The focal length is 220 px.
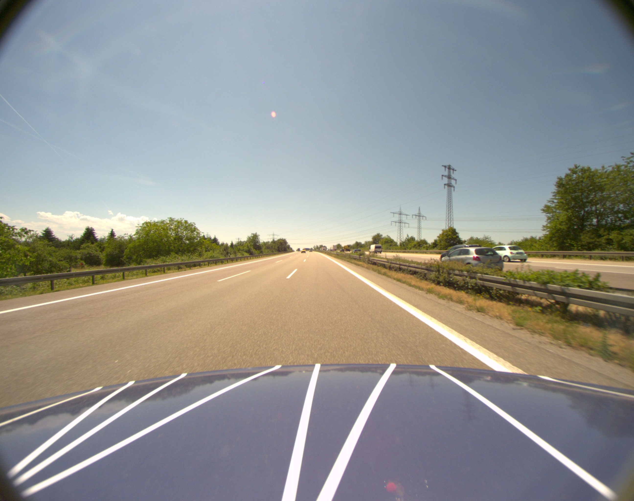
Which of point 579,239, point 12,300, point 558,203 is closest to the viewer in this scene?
point 12,300

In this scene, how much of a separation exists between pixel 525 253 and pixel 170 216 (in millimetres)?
62673

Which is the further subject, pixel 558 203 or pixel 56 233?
pixel 56 233

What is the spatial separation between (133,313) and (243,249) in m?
48.3

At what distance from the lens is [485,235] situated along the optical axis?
246ft

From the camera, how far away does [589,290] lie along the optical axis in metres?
4.23

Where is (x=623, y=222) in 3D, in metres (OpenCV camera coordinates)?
(29.90, -2.97, 21.81)

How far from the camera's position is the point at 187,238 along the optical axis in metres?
56.2

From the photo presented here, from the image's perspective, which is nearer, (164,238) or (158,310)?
(158,310)

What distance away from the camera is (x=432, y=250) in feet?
144

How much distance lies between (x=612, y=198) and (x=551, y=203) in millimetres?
5563

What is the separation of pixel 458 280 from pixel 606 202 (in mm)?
26075

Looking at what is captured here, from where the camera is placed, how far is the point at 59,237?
7789 centimetres

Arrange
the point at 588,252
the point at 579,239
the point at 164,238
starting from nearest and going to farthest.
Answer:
the point at 588,252, the point at 579,239, the point at 164,238

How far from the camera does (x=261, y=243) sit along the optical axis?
74.2 meters

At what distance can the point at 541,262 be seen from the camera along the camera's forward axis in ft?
29.2

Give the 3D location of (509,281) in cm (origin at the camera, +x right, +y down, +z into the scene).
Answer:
(481, 72, 560)

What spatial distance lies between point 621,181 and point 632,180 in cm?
78

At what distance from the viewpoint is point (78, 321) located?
5.94 m

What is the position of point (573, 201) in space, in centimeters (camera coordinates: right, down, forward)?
(2612, -522, 2275)

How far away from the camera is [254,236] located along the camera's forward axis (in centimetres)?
7276

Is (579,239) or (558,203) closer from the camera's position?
(579,239)

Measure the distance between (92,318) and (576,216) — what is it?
119ft
